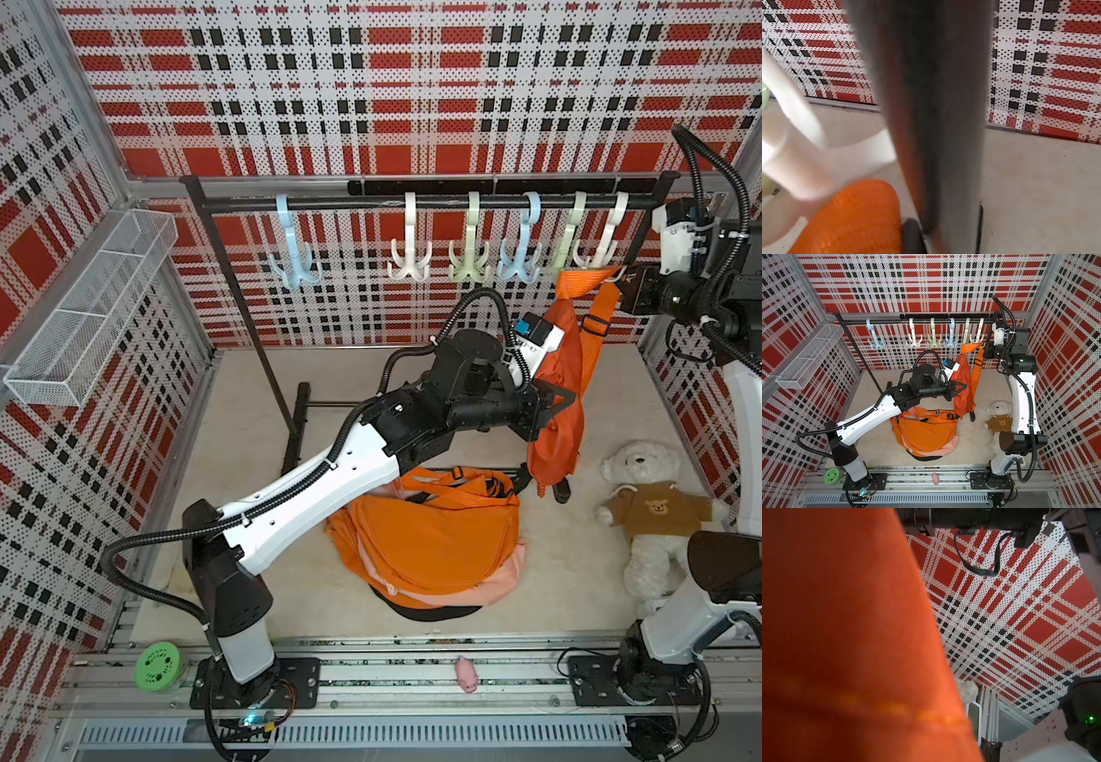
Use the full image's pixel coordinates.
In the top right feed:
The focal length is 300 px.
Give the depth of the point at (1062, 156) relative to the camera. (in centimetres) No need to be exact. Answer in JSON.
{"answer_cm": 60}
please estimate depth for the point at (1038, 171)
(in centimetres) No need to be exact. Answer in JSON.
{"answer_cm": 59}
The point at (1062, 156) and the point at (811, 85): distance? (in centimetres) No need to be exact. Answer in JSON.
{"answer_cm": 58}
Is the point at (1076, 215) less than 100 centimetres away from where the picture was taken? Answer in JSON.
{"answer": true}
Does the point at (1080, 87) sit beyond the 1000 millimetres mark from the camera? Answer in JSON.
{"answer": false}
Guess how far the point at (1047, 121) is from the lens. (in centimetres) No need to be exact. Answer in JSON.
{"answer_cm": 62}
